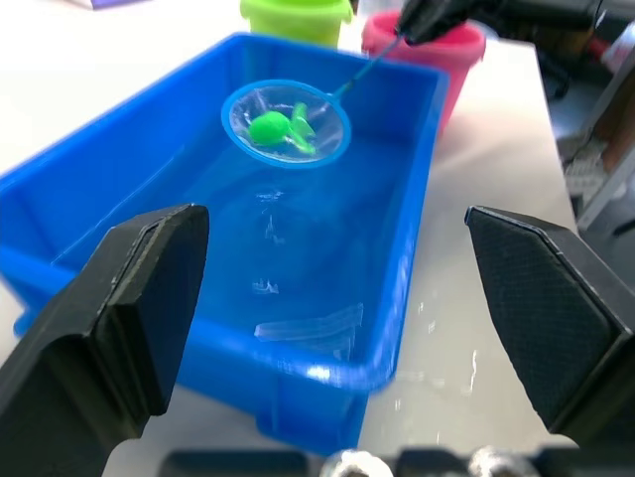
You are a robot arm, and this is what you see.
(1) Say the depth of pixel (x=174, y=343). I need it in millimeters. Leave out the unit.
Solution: 71
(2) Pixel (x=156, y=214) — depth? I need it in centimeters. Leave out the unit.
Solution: 8
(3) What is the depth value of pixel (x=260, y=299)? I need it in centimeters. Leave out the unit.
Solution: 22
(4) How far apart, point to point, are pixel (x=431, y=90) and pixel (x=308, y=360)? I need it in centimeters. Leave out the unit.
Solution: 25
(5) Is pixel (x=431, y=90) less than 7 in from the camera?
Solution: No.
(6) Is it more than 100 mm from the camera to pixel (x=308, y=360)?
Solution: Yes.
